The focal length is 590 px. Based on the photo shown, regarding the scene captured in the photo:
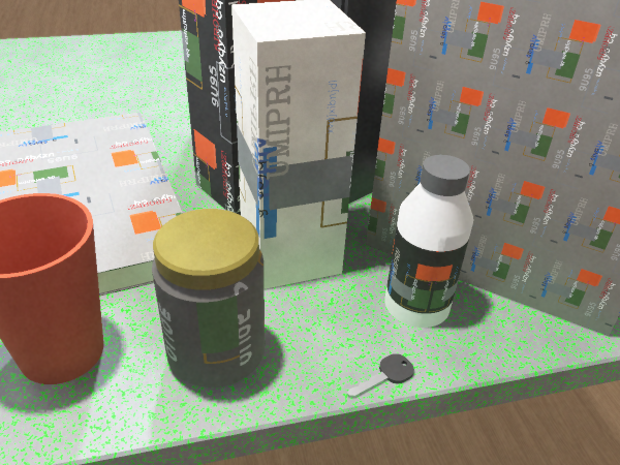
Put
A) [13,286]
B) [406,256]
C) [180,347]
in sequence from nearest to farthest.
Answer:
[13,286]
[180,347]
[406,256]

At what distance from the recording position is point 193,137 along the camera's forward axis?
54.0 centimetres

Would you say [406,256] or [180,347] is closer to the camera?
[180,347]

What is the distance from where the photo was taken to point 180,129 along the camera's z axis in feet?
2.17

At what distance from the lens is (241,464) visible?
49.36 inches

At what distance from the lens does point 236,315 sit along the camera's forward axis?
35.0cm

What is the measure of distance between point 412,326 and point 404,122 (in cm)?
15.1

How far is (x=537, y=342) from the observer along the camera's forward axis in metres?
0.43

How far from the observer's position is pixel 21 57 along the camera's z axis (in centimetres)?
80.1

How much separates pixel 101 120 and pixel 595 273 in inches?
19.38

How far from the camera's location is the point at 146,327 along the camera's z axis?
430 millimetres

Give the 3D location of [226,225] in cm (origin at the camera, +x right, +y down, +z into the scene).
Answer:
(-5.1, -0.4, 35.9)

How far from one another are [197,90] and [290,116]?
6.05 inches

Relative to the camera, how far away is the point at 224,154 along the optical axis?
50.4 cm

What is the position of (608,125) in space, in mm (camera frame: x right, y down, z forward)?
(182, -65, 360)

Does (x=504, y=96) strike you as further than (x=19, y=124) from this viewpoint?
No

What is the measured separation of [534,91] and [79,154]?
414mm

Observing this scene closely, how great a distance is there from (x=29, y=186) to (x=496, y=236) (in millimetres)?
400

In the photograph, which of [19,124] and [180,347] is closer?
[180,347]

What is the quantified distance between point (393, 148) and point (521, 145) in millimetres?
94

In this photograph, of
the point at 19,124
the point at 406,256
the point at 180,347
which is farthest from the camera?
the point at 19,124

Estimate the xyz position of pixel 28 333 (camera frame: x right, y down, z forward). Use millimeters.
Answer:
(-166, 60, 348)

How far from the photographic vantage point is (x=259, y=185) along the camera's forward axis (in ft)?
1.32
